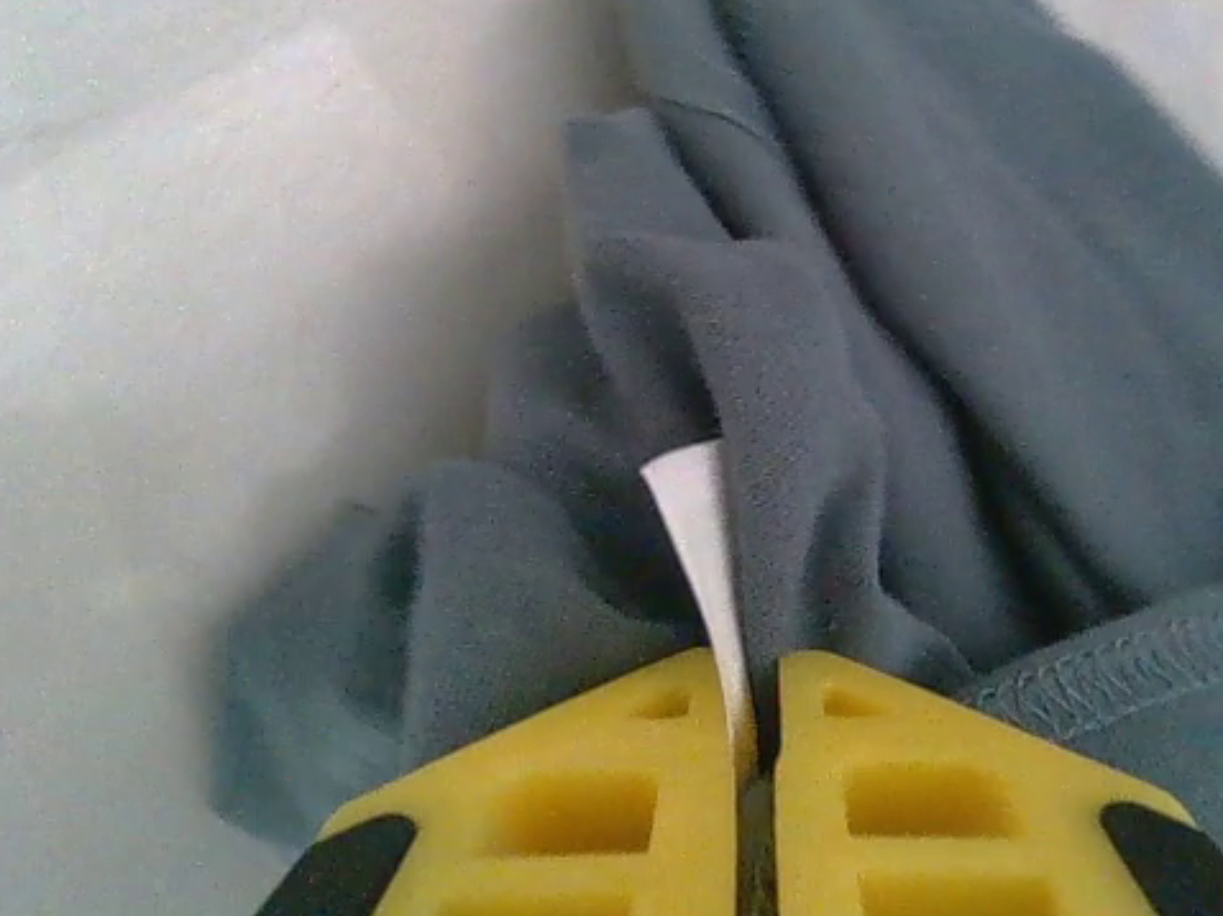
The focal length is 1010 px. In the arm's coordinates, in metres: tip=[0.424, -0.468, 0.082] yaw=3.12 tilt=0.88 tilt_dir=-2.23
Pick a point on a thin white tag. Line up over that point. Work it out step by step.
Thin white tag: at (697, 536)
Going straight down, the gripper lands at: (520, 655)
Gap right in the image: about -0.009 m (as if seen from straight overhead; perspective puts the point's pixel right of the landing spot)
Gap up in the image: about 0.016 m
Image right, in the arm's axes = (cos(yaw), sin(yaw)) = (cos(3.12), sin(3.12)) = (-1.000, 0.022)
Image up, in the arm's axes = (-sin(yaw), cos(yaw)) = (-0.022, -1.000)
Move = gap right * image right + gap up * image up = -0.009 * (-1.000, 0.022) + 0.016 * (-0.022, -1.000) = (0.009, -0.016) m
New position = tip + move = (0.424, -0.468) + (0.009, -0.016) = (0.433, -0.484) m
Length of the move = sqrt(0.009^2 + (-0.016)^2) = 0.018 m
Lined up to begin with (within 0.02 m)? 0.018 < 0.02, so yes
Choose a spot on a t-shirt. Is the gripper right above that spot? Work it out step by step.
T-shirt: at (999, 303)
Going straight down, the gripper lands at: (520, 655)
Gap right in the image: about 0.070 m
Gap up in the image: about 0.055 m
Image right, in the arm's axes = (cos(yaw), sin(yaw)) = (cos(3.12), sin(3.12)) = (-1.000, 0.022)
Image up, in the arm's axes = (-sin(yaw), cos(yaw)) = (-0.022, -1.000)
Move = gap right * image right + gap up * image up = 0.070 * (-1.000, 0.022) + 0.055 * (-0.022, -1.000) = (-0.071, -0.053) m
New position = tip + move = (0.424, -0.468) + (-0.071, -0.053) = (0.353, -0.521) m
Length of the move = sqrt((-0.071)^2 + (-0.053)^2) = 0.089 m
Lined up (within 0.02 m)? 0.089 >= 0.02, so no
